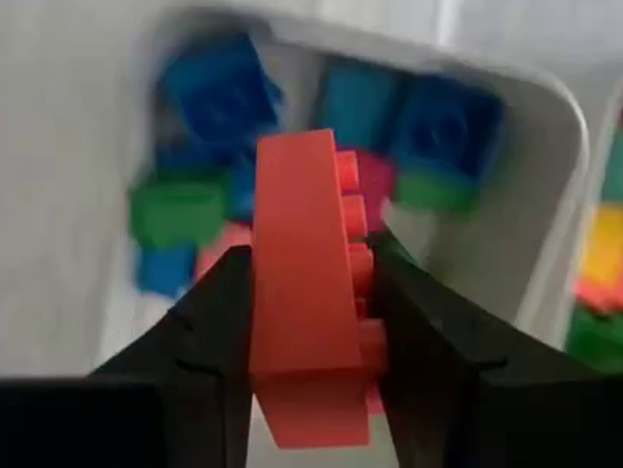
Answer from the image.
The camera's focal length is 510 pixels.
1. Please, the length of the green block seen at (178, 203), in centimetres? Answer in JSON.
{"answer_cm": 3.2}
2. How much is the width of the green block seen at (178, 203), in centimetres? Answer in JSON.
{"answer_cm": 2.2}
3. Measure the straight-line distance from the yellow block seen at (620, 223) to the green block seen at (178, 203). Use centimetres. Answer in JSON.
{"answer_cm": 15.8}
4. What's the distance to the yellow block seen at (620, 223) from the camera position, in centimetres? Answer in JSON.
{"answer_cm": 18.1}
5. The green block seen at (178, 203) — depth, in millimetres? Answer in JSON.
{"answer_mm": 170}
